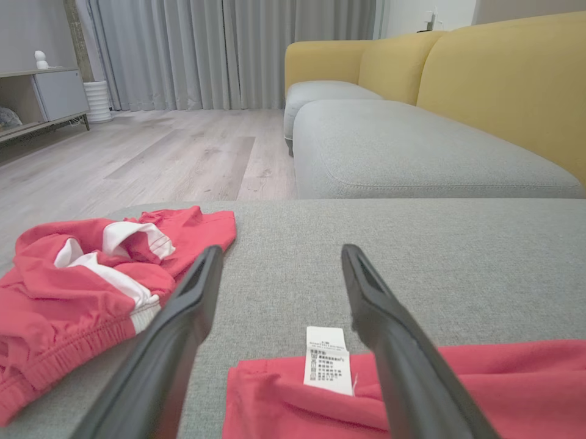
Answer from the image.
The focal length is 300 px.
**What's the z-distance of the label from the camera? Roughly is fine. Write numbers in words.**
one hundred seventy-six millimetres

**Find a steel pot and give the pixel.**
not in this picture

